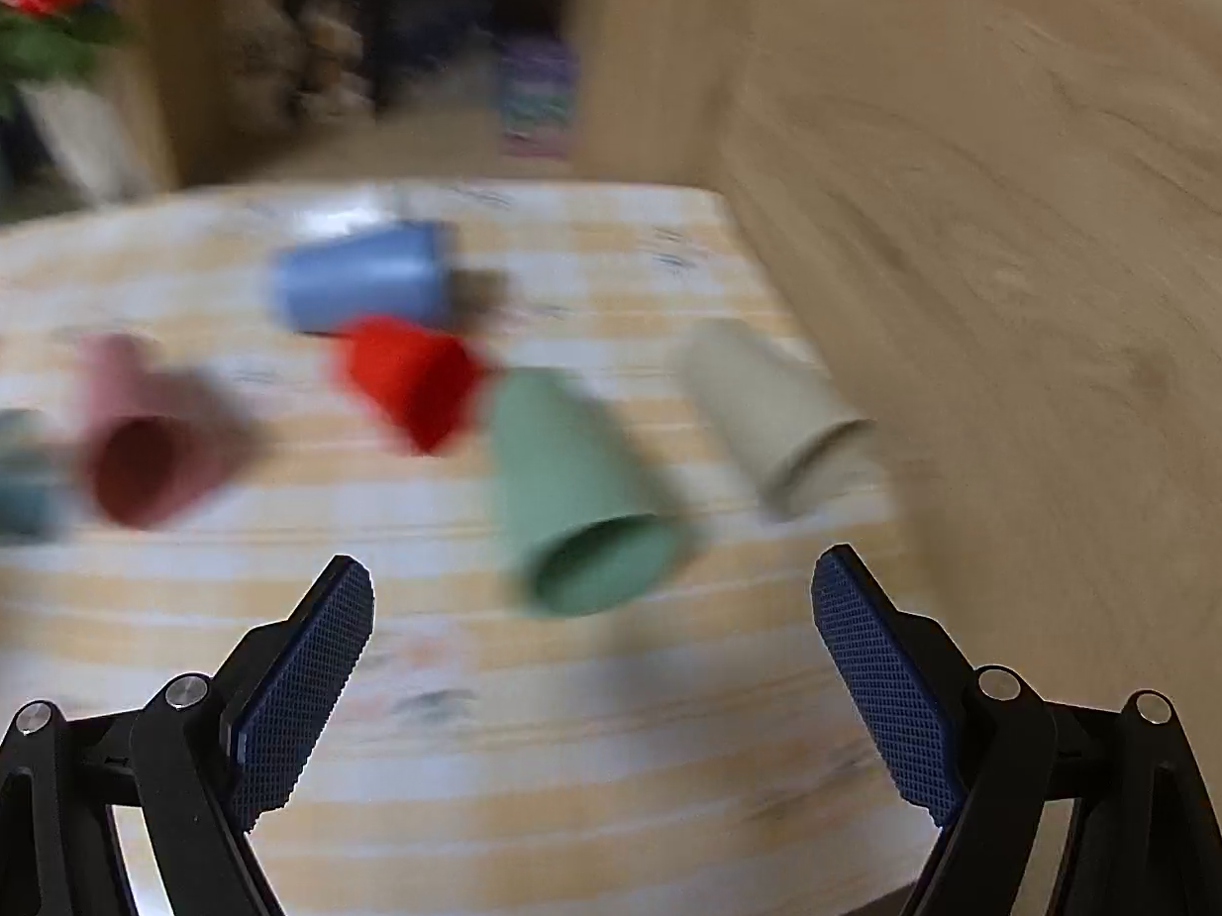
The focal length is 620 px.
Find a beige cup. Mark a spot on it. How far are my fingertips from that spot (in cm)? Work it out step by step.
Where the fingertips would meet: at (592, 572), depth ~ 12.9 cm
Beige cup: at (786, 431), depth ~ 27.5 cm
Forward = object depth - fingertip depth = 27.5 - 12.9 = 14.6 cm
Right of the fingertips ~ 9.1 cm
Down from the fingertips ~ -2.4 cm
Distance = sqrt(forward**2 + right**2 + down**2) = sqrt(14.6**2 + 9.1**2 + (-2.4)**2) = 17.4 cm
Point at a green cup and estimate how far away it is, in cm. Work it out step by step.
Pixel: (588, 552)
Opposite edges: (511, 370), (627, 601)
Size in the image = sqrt((627 - 511)**2 + (601 - 370)**2) = 258 px
True size ~ 12.1 cm
Depth = focal length * true size / size in the image = 620 * 12.1 / 258 = 29.1 cm
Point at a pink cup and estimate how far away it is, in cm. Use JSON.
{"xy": [153, 466], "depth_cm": 26.4}
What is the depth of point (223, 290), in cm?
38.6
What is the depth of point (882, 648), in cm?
8.2
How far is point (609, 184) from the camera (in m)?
0.545
